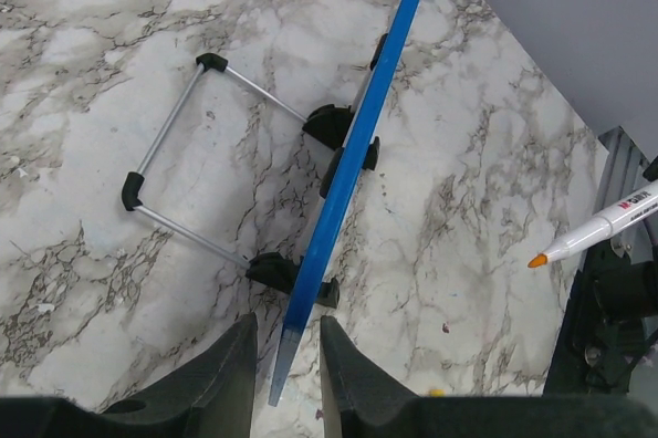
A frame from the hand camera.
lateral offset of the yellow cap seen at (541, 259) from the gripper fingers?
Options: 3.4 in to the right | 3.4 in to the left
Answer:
3.4 in to the right
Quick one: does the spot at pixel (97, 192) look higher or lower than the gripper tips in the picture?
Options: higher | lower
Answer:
higher
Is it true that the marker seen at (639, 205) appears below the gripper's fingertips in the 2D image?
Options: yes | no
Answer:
no
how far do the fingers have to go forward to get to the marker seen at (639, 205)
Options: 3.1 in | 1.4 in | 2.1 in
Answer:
1.4 in
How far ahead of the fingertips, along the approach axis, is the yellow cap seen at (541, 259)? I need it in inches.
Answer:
0.6 in
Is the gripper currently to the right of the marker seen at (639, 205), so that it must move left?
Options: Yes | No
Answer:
No
